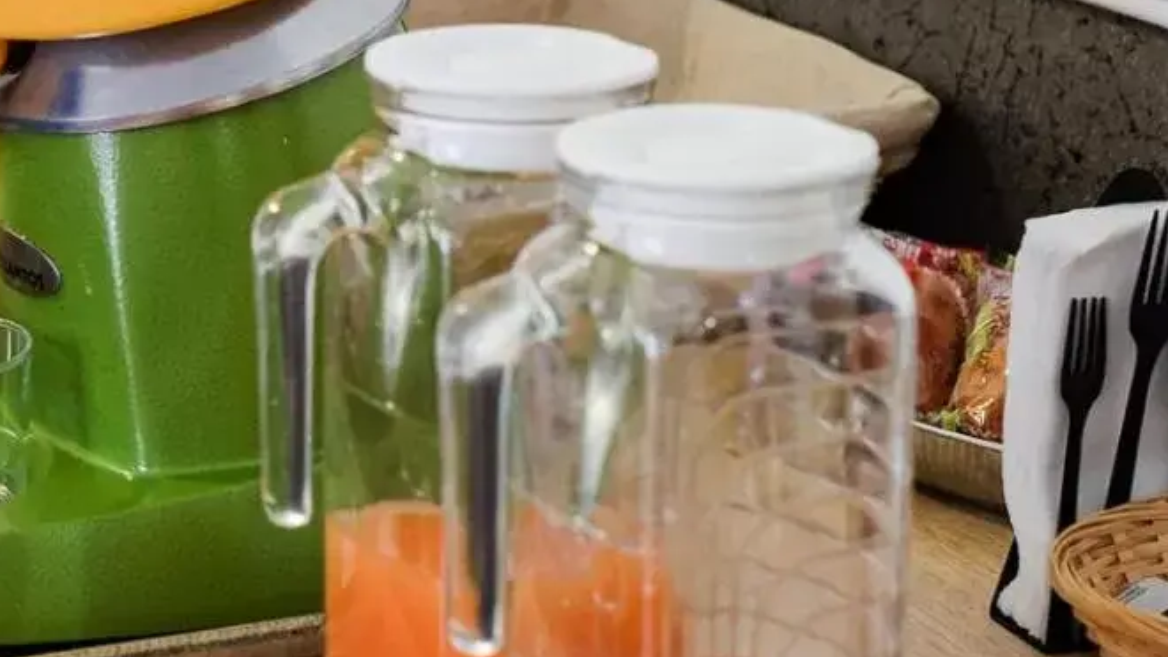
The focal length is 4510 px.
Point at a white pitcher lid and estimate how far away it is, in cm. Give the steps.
Location: (719, 185)
Endpoints: (561, 169), (871, 188)
Span in pixels = sqrt((871 - 561)**2 + (188 - 169)**2) = 311 px
Real span ~ 8.6 cm
Depth = focal length * real span / span in pixels = 4510 * 8.6 / 311 = 124.7 cm
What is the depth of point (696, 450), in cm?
131.8
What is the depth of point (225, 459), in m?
1.586
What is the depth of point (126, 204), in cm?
156.5
